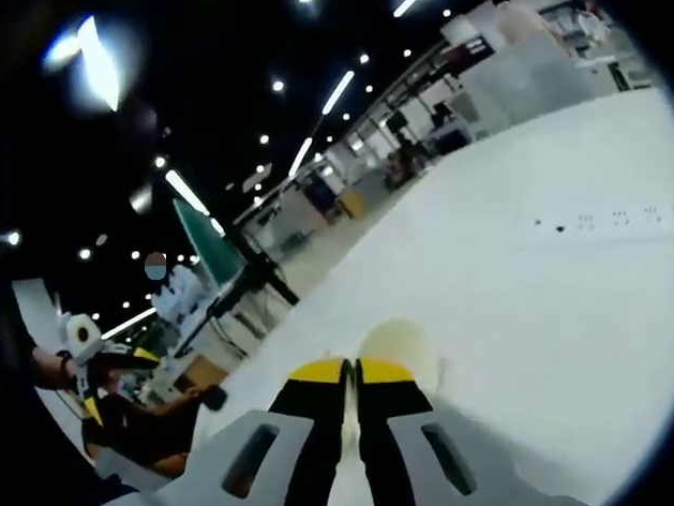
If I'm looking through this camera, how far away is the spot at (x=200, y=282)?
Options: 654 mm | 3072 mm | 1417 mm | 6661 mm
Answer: 1417 mm
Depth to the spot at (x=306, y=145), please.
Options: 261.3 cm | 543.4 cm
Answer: 543.4 cm
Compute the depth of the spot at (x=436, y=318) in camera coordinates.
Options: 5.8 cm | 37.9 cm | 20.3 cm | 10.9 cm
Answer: 20.3 cm
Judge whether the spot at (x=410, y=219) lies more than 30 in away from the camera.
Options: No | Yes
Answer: No
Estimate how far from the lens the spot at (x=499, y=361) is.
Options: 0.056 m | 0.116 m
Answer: 0.116 m
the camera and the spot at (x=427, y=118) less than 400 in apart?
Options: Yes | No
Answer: Yes
